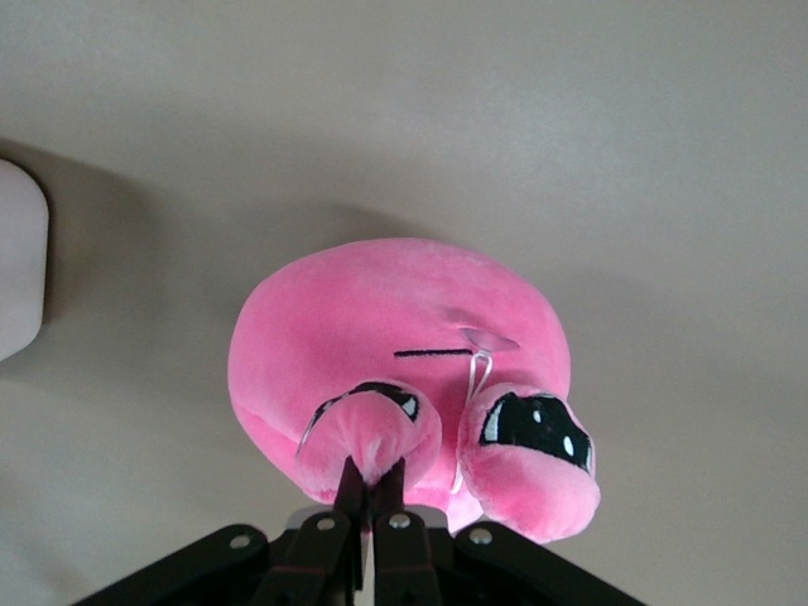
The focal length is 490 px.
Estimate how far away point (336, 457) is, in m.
0.151
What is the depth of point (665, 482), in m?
0.515
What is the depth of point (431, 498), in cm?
17.8
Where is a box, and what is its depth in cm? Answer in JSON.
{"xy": [19, 265], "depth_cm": 43.2}
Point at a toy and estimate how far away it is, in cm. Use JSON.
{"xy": [380, 327], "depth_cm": 22.9}
